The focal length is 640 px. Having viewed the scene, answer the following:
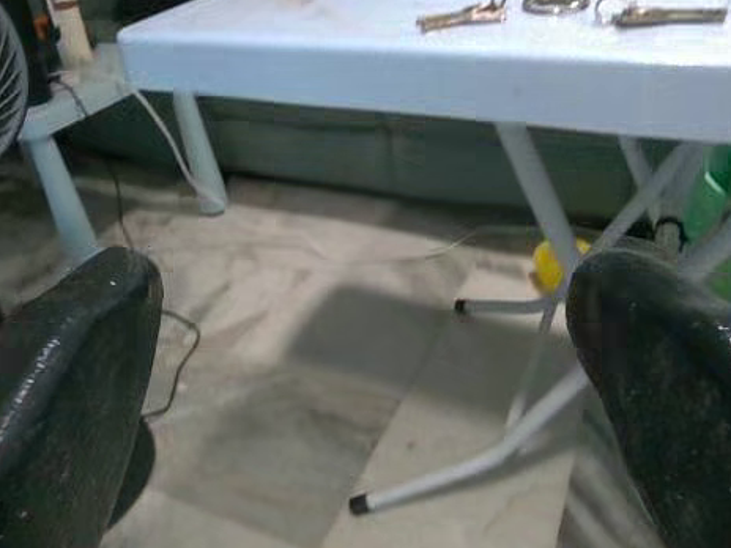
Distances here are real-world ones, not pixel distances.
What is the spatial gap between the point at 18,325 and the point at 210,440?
1021 millimetres

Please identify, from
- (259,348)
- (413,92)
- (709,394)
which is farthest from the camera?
(259,348)

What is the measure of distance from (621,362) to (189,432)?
3.417 ft

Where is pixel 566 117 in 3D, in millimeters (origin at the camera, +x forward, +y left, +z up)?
(345, -107, 84)

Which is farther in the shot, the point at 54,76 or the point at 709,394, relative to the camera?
the point at 54,76

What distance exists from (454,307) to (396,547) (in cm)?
50.1

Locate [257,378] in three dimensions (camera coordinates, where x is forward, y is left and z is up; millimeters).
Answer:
(1139, 193, -185)

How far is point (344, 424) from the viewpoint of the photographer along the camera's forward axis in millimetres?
1045

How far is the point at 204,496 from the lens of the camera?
95.0 centimetres

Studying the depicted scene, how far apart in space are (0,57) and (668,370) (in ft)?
2.41

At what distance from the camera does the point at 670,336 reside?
0.255 ft

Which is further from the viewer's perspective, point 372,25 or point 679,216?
point 679,216

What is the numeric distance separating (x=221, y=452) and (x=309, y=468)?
0.481 feet

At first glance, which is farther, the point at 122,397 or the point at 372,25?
the point at 372,25

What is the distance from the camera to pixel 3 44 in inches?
24.92

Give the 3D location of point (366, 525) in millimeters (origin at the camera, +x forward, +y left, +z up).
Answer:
(905, 0, -347)

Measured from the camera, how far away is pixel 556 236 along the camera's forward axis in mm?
637

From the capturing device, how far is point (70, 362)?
0.219ft

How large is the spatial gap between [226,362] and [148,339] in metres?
1.12

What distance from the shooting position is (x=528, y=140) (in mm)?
589

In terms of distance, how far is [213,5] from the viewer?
0.49 m

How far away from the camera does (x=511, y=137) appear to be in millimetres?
583

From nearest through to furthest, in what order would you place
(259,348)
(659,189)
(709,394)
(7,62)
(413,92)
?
(709,394), (413,92), (7,62), (659,189), (259,348)
